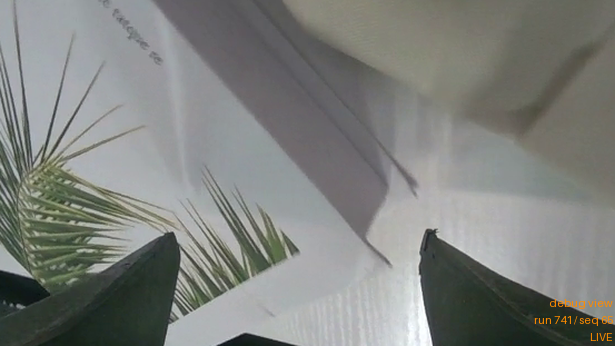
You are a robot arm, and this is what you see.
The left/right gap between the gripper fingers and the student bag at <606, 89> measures 8.4 centimeters right.
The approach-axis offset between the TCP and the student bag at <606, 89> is 2.1 centimeters.
